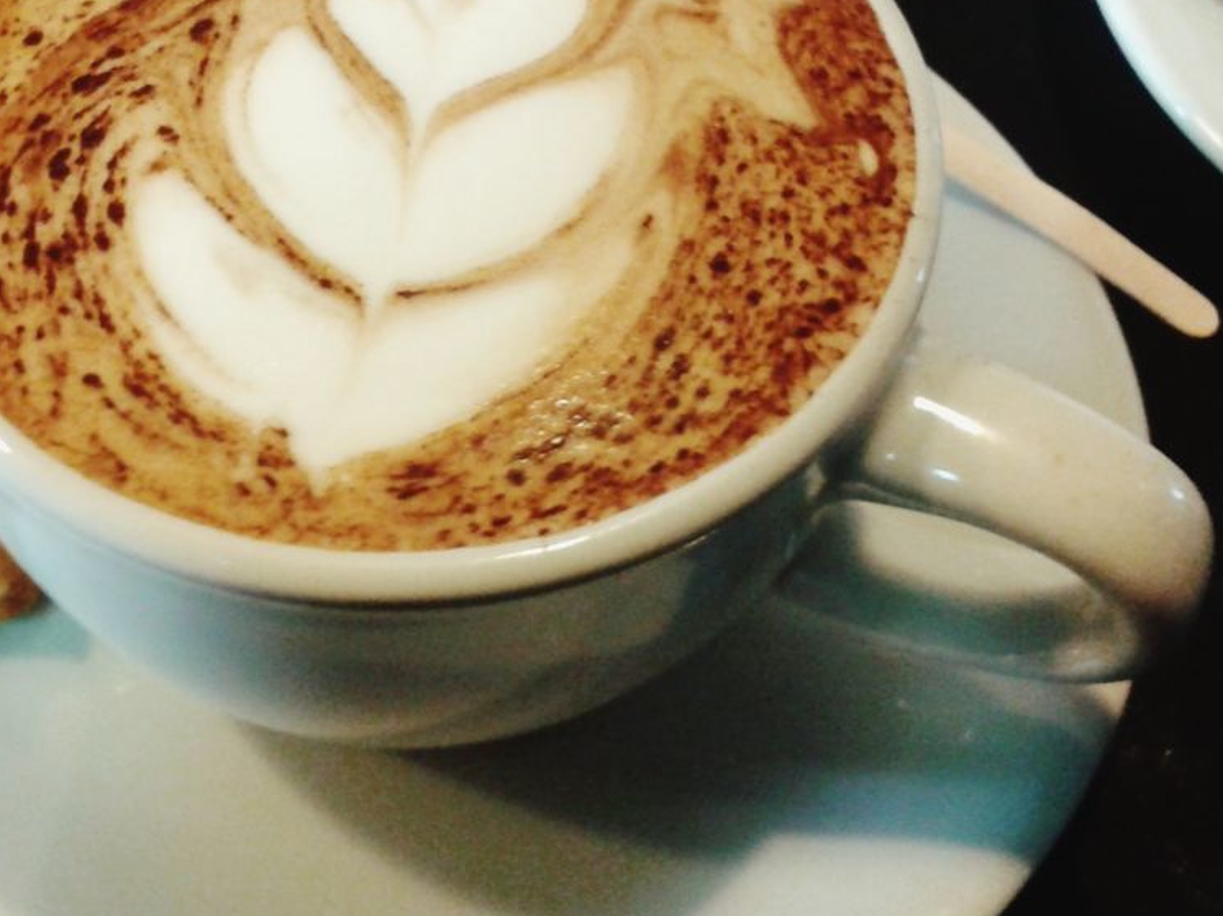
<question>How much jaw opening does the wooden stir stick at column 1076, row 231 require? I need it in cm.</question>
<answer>That'd be about 0.6 cm.</answer>
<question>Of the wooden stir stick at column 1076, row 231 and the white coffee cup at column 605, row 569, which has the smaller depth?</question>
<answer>The white coffee cup is in front.</answer>
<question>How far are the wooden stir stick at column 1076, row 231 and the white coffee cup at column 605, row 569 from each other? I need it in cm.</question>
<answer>That's roughly 10.5 cm.</answer>
